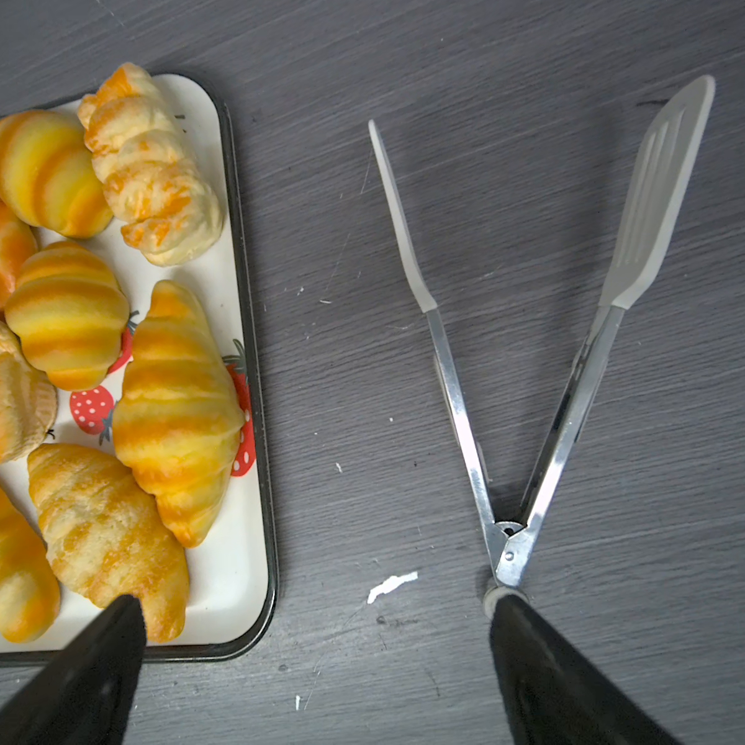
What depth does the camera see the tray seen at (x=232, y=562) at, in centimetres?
Close to 26.6 centimetres.

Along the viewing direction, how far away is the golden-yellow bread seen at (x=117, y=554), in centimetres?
Estimated at 24.1 centimetres.

